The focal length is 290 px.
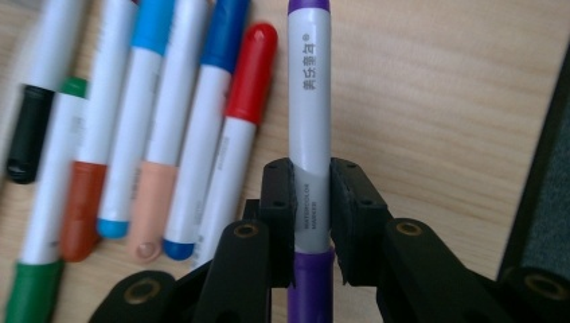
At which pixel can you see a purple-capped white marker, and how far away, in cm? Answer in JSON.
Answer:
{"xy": [309, 101], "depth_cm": 9.0}

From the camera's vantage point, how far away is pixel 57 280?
14.4 centimetres

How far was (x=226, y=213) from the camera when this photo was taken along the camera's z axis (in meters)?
0.132

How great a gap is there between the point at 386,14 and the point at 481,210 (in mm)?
106

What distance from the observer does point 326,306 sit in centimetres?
9.2

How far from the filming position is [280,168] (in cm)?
9.4

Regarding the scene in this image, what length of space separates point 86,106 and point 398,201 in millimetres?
155

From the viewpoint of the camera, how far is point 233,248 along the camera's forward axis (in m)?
0.064

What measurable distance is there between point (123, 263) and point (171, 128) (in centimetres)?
7.4

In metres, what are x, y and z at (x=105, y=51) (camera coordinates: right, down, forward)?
(-0.085, -0.052, 0.137)

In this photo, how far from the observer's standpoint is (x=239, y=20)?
5.33 inches

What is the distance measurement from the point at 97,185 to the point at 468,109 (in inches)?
7.11

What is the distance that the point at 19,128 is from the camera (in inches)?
5.45

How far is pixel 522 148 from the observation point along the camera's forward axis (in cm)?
13.7

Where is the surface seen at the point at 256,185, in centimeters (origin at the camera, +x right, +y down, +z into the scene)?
(-1.4, 1.2, 14.5)
